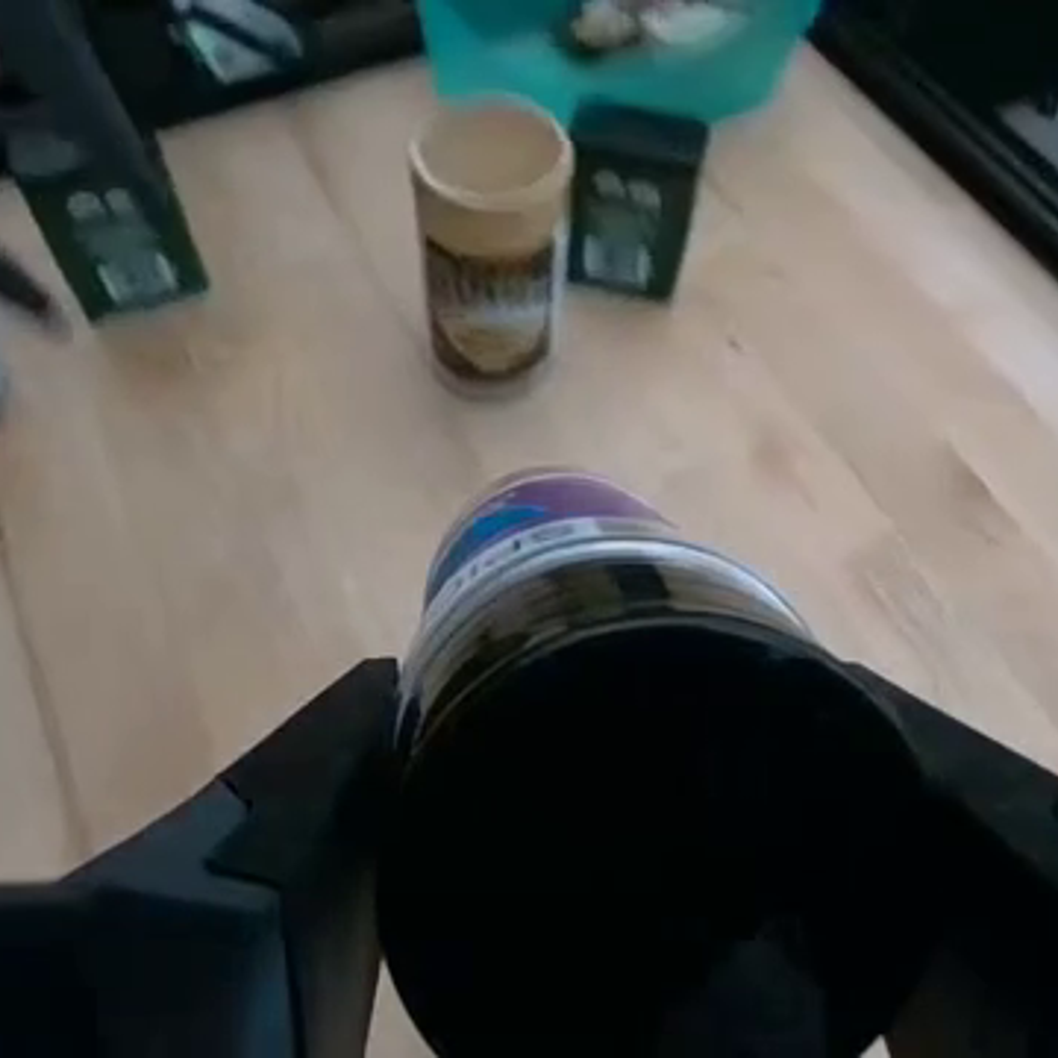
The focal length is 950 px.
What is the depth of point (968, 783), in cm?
7.4
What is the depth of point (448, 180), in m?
0.34
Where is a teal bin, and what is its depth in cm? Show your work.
Location: (648, 74)
Opposite edges: (430, 61), (786, 61)
Apparent size = 786 - 430 = 356 px
Actual size ≈ 18.6 cm
Distance from the camera = focal length * actual size / apparent size = 950 * 18.6 / 356 = 49.6 cm
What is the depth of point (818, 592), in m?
0.37
